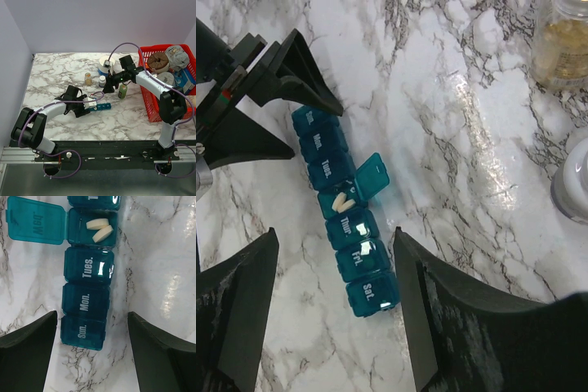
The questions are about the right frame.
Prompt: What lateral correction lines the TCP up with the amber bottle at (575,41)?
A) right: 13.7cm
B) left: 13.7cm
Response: A

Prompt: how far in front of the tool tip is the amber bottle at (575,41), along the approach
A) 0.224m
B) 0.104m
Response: B

